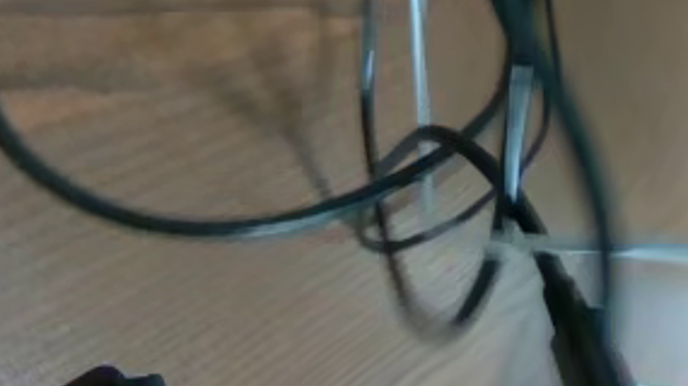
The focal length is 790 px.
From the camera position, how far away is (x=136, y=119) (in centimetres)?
22.3

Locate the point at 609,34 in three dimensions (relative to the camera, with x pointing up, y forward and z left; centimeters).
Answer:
(9.6, 45.3, -16.1)

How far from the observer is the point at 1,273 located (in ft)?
0.668

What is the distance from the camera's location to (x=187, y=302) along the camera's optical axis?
9.75 inches

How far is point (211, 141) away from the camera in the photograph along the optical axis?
0.243 metres

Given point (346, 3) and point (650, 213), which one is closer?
point (346, 3)

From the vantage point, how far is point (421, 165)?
0.327 meters

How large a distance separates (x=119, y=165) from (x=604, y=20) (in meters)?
0.322

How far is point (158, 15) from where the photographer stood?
0.728 ft

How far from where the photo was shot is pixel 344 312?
12.00 inches

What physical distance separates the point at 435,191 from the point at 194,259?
0.126 metres

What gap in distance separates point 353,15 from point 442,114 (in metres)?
0.072

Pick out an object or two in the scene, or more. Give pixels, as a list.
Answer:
- white cable [416, 18]

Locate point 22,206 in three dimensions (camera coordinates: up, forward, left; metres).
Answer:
(-0.003, 0.204, 0.077)

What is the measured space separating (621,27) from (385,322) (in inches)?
10.21

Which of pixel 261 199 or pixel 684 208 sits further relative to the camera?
pixel 684 208

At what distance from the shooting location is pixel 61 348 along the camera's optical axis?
0.718 ft
